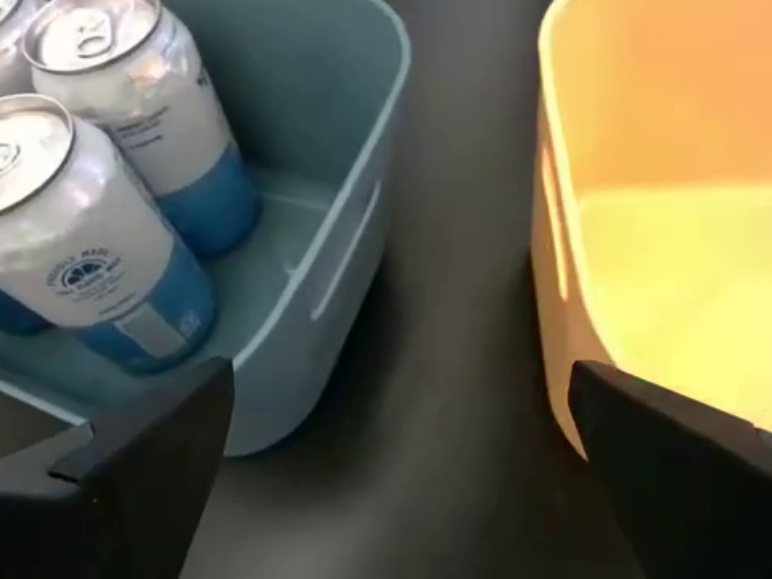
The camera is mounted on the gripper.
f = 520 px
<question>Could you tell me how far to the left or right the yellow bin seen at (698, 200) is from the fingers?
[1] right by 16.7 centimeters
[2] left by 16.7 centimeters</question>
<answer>[1] right by 16.7 centimeters</answer>
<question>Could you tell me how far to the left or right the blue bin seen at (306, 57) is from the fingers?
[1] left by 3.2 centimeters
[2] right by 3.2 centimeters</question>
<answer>[1] left by 3.2 centimeters</answer>
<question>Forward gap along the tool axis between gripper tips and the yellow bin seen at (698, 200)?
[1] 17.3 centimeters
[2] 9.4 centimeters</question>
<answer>[1] 17.3 centimeters</answer>
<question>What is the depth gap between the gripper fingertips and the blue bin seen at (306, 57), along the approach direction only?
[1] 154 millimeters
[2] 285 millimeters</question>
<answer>[1] 154 millimeters</answer>
